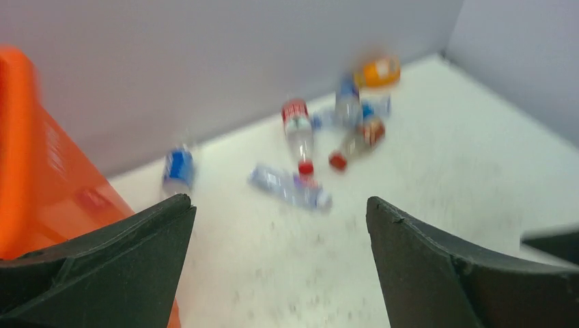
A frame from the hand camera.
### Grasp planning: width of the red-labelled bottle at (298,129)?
60mm

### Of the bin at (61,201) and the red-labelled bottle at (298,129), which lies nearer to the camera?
the bin

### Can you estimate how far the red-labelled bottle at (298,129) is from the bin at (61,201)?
466mm

